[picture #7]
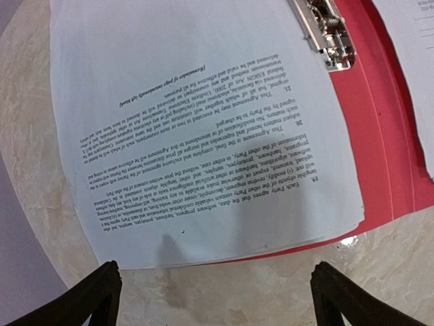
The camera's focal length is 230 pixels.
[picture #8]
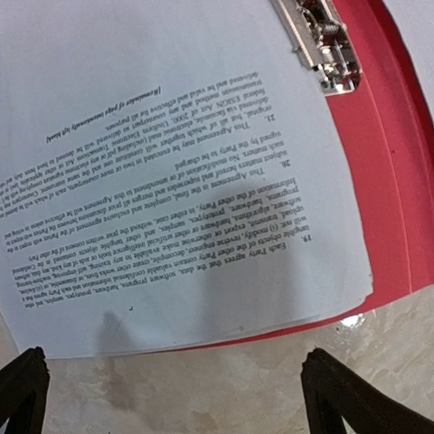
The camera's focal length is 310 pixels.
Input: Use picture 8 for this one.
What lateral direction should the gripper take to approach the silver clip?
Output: right
